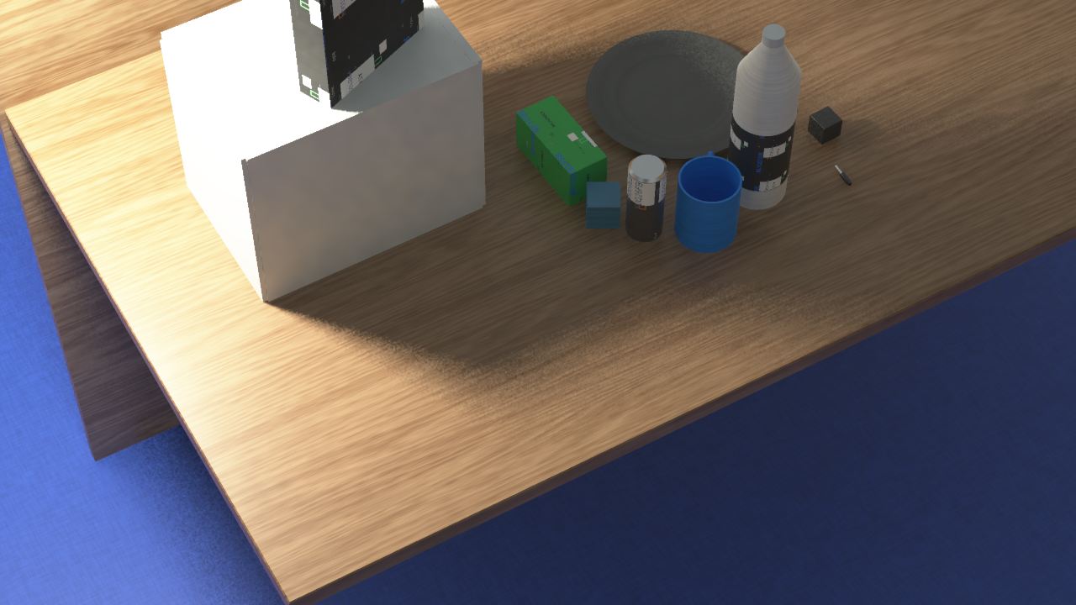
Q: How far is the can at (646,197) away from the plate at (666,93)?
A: The distance from the can at (646,197) to the plate at (666,93) is 1.0 ft.
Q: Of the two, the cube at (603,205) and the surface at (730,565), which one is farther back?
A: Of the cube at (603,205) and the surface at (730,565), the more remote from the camera is the surface at (730,565).
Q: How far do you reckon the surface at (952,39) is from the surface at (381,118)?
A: The surface at (952,39) and the surface at (381,118) sit about 3.2 ft from each other.
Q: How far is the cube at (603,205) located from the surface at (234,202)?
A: The straight-line distance between the cube at (603,205) and the surface at (234,202) is 1.7 ft.
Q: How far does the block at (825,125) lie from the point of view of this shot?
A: The distance between the lens and the block at (825,125) is 10.4 ft.
